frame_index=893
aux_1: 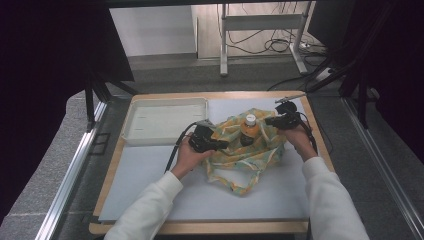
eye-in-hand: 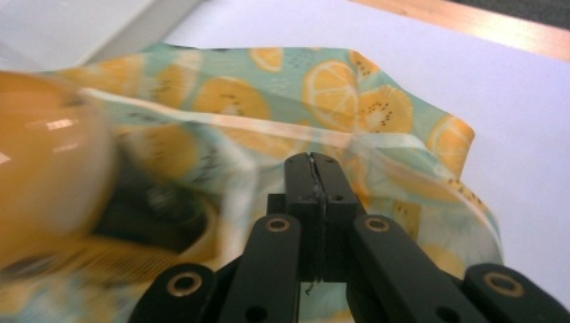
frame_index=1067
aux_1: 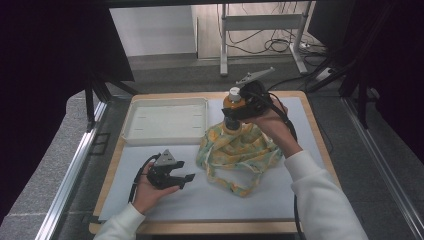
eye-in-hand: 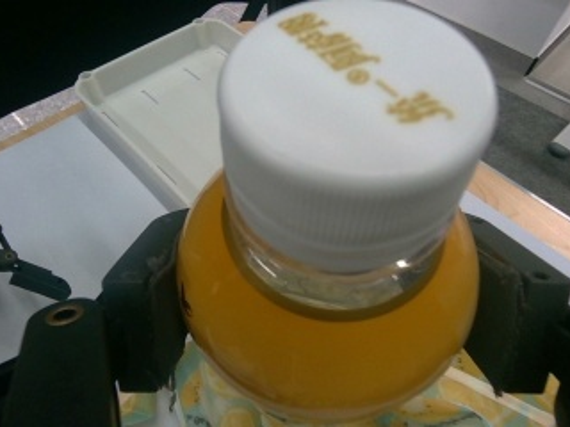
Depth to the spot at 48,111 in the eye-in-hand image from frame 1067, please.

Somewhere near 54.5 in.

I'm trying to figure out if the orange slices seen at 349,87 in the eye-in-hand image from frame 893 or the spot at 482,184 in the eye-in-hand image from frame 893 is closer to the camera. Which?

It looks like the orange slices seen at 349,87 in the eye-in-hand image from frame 893 is nearer.

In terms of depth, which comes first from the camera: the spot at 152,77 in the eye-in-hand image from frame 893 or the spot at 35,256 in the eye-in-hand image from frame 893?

It's the spot at 35,256 in the eye-in-hand image from frame 893.

